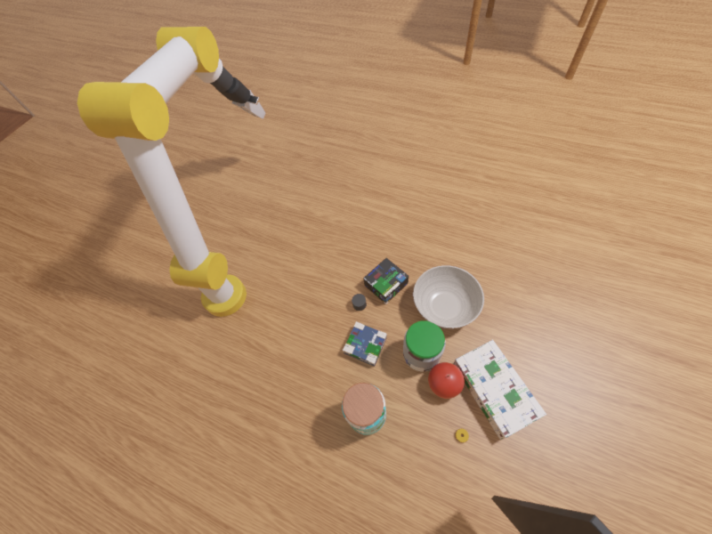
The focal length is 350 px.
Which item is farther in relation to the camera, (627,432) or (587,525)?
(627,432)

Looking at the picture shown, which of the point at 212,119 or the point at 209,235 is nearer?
the point at 209,235

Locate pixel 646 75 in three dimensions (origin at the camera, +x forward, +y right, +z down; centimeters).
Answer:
(127.1, 105.4, -69.6)

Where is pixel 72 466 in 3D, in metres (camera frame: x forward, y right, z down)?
(0.771, -0.623, 0.439)

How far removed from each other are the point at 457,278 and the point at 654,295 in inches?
18.59

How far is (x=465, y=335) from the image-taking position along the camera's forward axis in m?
0.84

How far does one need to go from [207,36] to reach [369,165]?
569mm

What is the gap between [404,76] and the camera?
139.8cm

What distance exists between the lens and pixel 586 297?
863 mm

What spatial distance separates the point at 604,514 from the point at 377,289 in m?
0.61

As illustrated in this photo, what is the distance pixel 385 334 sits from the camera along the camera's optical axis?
32.72 inches

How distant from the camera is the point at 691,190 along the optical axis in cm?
99.7

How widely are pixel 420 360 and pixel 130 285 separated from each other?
839 mm

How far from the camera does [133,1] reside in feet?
6.57

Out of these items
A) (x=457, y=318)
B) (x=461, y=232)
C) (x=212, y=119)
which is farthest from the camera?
(x=212, y=119)

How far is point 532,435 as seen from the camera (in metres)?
0.72

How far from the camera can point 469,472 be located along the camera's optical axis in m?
0.70
